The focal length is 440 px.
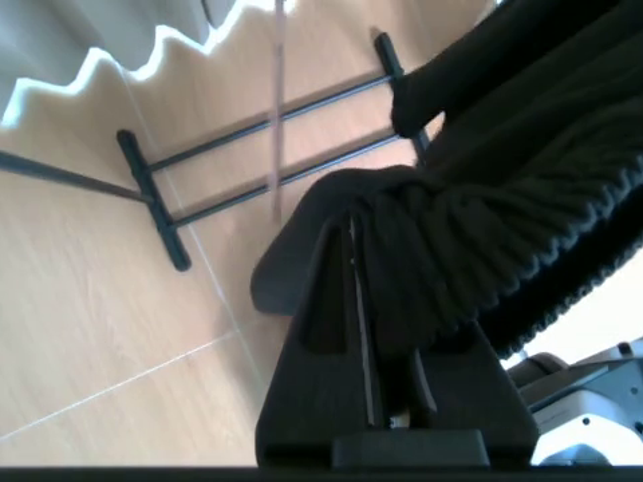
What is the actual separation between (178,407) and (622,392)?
110.5 cm

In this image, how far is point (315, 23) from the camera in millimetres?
1245

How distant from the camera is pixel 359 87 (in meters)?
1.246

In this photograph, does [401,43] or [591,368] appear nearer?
[591,368]

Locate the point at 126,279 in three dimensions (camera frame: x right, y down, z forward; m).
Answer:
(-0.525, 0.102, 1.204)

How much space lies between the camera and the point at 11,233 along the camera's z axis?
118.1cm

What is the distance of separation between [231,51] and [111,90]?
0.334m

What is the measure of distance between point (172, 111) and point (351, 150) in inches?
19.70

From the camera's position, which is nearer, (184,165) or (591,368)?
(591,368)

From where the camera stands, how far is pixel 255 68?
1228mm

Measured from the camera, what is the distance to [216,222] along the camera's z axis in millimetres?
1223

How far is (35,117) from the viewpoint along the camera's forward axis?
117.7 centimetres

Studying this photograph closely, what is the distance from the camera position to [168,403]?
1210 millimetres

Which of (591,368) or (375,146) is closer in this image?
(591,368)

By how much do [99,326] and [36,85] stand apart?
65.6 centimetres

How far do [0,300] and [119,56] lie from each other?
2.321 feet

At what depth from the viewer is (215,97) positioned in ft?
3.998

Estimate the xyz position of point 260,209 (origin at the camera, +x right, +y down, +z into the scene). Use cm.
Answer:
(-16.9, -8.8, 123.2)

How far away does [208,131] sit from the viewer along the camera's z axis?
1217mm

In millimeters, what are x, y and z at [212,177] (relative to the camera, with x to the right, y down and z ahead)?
(-298, -175, 1219)

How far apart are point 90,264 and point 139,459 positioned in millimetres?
545
